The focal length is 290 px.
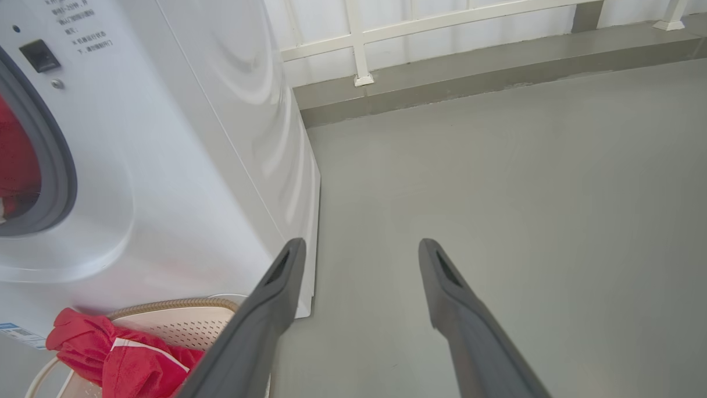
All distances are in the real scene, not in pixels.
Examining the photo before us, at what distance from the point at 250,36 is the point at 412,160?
21.12 inches

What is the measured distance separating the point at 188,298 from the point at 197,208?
19.0 cm

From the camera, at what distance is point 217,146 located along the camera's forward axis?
0.987 ft

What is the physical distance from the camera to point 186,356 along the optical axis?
463 mm

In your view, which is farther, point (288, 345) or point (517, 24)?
point (517, 24)

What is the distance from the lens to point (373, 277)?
0.572 m

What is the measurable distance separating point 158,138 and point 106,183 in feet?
0.381

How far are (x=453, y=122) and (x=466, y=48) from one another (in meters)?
0.464

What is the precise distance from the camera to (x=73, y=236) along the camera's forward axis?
0.367 metres

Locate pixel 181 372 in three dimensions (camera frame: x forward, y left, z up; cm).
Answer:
(40.2, 25.9, -25.9)

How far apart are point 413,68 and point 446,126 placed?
1.238 feet

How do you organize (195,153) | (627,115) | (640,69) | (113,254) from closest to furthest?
(195,153) < (113,254) < (627,115) < (640,69)

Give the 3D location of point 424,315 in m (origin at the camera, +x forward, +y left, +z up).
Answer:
(0.491, -0.124, -0.205)

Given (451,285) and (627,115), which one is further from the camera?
(627,115)

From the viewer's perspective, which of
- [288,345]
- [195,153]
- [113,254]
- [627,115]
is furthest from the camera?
[627,115]

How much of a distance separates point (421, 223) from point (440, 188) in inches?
5.31

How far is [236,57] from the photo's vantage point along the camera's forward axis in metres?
0.391

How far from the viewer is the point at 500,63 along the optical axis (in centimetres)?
109.1

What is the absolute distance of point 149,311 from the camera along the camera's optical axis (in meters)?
0.437

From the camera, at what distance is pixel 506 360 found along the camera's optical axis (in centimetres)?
5.9

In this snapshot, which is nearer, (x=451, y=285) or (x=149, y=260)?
(x=451, y=285)

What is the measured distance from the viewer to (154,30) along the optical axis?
0.236 metres

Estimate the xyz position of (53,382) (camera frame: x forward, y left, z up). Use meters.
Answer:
(0.365, 0.432, -0.262)
